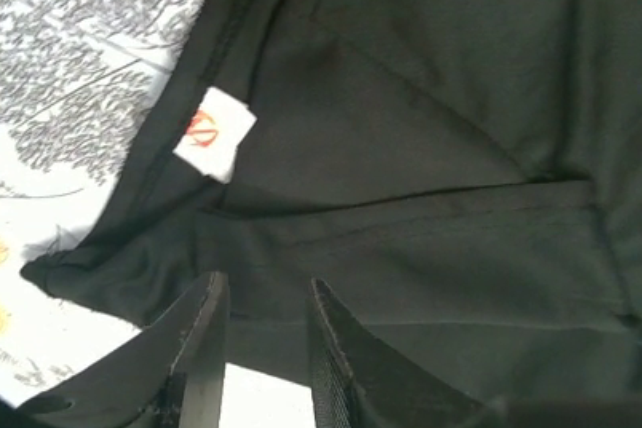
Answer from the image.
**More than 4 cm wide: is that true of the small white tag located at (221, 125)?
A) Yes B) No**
B

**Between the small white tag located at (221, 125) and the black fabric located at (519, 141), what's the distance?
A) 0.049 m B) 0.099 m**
B

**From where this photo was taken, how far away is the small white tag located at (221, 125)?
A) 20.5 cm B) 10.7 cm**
A

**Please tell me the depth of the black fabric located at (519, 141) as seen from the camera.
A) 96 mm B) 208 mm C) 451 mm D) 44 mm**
B

